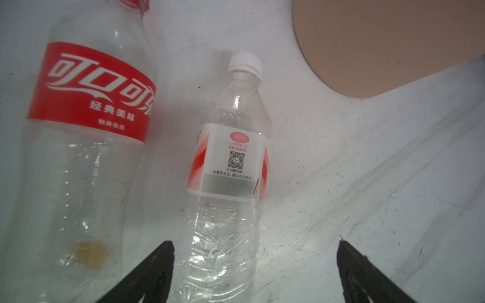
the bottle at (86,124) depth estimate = 4 inches
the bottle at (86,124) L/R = Left
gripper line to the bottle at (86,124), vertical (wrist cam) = Up by 2 inches
